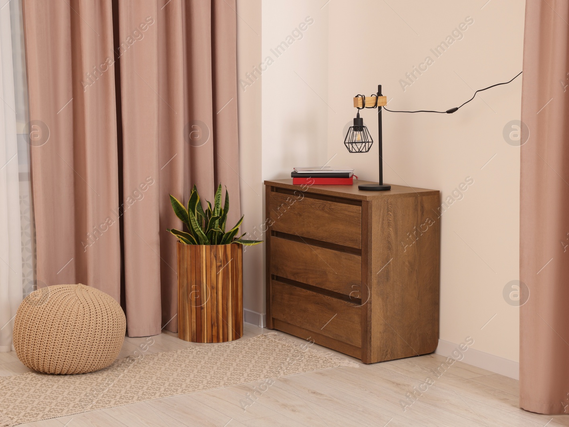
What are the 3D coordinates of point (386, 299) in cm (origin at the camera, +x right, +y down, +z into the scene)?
(45, 38, 285)

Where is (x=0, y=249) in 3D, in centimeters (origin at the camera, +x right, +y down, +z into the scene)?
(-132, 17, 300)

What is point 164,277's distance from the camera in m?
3.47

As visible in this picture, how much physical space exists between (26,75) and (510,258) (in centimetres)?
233

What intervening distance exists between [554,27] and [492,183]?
76 cm

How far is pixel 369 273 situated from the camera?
9.18ft

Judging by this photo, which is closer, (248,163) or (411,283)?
(411,283)

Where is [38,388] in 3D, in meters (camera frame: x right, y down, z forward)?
(-0.96, 0.68, 2.51)

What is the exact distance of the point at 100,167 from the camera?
3.19 m

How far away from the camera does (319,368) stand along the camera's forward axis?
2811mm

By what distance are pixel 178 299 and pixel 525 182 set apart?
69.3 inches

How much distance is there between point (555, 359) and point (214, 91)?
217cm

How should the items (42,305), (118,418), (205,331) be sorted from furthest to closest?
(205,331) > (42,305) > (118,418)

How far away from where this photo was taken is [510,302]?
106 inches

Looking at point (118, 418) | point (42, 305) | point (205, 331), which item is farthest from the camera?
point (205, 331)

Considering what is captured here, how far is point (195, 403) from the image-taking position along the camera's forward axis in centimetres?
241

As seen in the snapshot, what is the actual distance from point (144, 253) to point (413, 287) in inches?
52.8

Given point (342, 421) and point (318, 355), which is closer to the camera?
point (342, 421)

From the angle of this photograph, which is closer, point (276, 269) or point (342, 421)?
point (342, 421)

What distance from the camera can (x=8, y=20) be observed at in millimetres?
2945

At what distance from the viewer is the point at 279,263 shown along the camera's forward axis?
11.0ft

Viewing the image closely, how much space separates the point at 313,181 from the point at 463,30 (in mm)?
970

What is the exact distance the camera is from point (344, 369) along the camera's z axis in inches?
110
